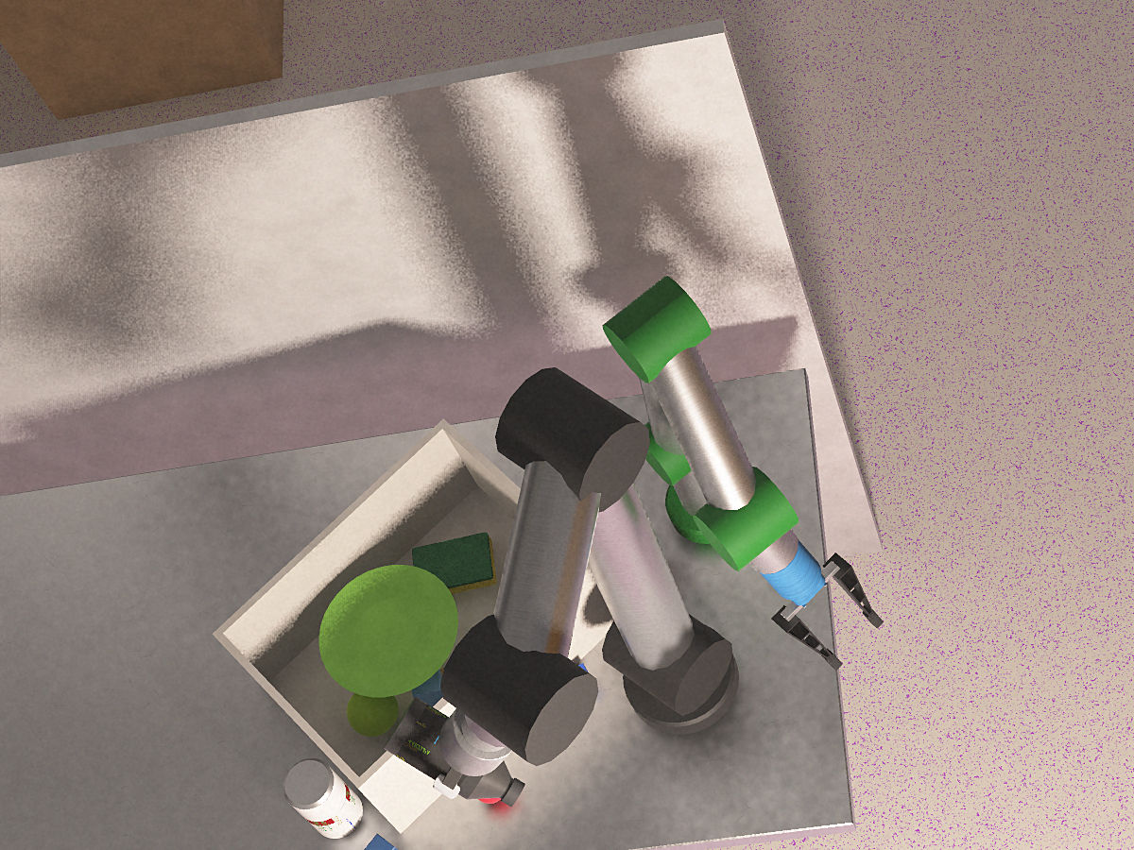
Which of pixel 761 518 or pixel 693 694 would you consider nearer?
pixel 761 518

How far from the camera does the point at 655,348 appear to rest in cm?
255.7

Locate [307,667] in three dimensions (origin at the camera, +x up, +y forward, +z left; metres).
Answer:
(-0.318, 3.159, 0.340)

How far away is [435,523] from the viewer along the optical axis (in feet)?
10.525

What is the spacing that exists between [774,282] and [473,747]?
936mm

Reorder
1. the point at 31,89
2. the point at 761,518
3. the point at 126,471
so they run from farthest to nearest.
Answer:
the point at 31,89, the point at 126,471, the point at 761,518

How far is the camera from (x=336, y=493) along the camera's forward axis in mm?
3276

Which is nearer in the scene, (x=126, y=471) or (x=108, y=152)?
(x=108, y=152)

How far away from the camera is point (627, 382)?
3.423 meters

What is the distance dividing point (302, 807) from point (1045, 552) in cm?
146.2

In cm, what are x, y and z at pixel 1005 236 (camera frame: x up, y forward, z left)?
(32.6, 416.2, -75.7)

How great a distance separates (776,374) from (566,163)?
45.2 cm

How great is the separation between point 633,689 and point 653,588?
316 millimetres

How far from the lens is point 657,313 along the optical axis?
255.8 cm

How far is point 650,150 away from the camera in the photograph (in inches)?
115.33

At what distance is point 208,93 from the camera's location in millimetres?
4750

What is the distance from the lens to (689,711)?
2.928 m
